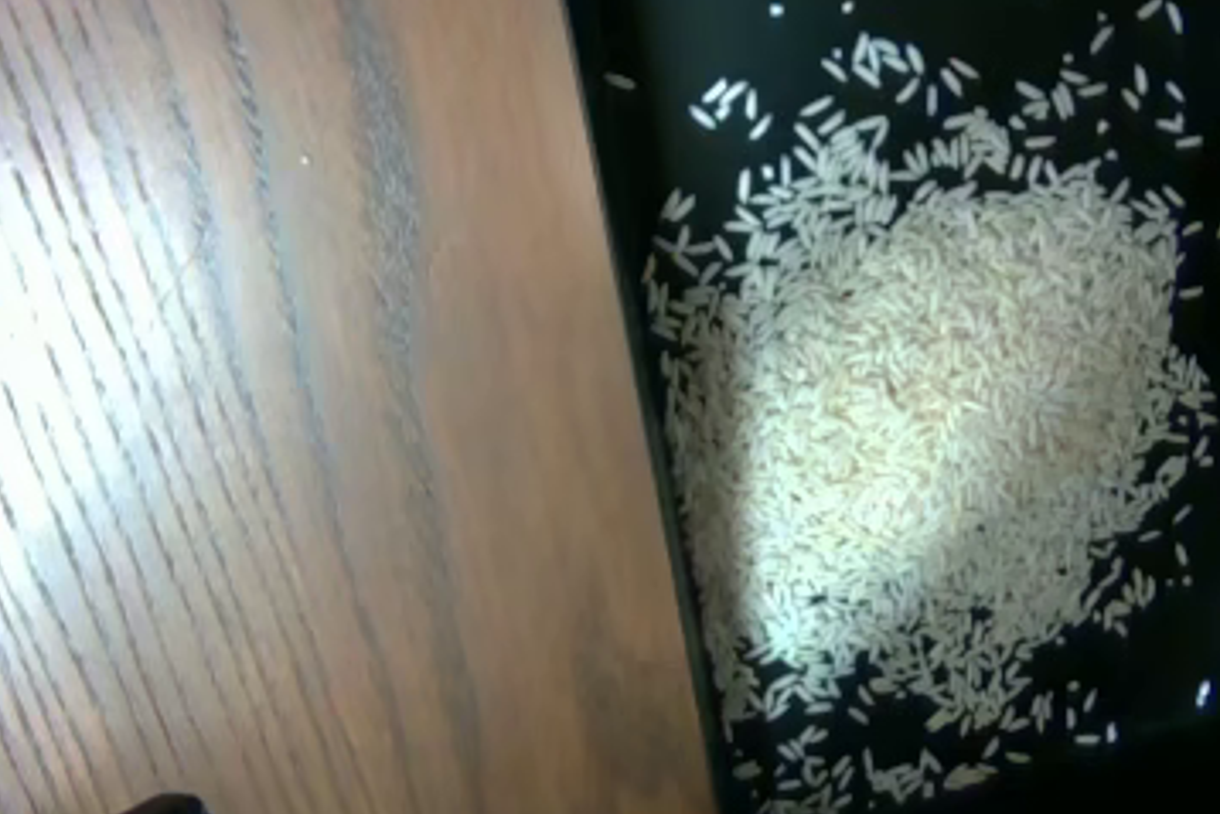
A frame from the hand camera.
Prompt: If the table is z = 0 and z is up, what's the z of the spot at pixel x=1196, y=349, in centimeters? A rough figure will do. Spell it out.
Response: zero centimetres

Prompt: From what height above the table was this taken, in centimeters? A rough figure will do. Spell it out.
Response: twenty-four centimetres

